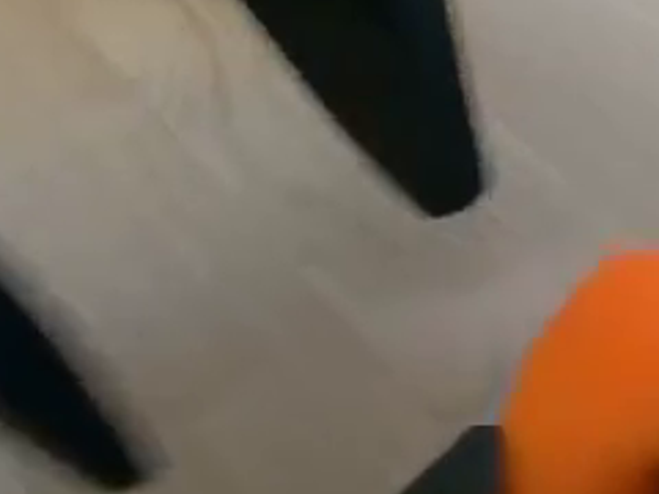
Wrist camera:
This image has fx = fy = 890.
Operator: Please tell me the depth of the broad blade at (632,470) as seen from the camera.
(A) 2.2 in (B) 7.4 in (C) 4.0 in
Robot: C
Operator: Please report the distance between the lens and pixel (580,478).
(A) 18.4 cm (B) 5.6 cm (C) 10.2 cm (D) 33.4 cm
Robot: C
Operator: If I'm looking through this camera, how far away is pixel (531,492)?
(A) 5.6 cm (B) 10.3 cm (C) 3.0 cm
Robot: B
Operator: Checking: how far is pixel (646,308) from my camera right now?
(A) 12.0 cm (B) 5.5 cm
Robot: A
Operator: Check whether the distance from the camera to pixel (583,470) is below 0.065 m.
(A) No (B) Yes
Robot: A
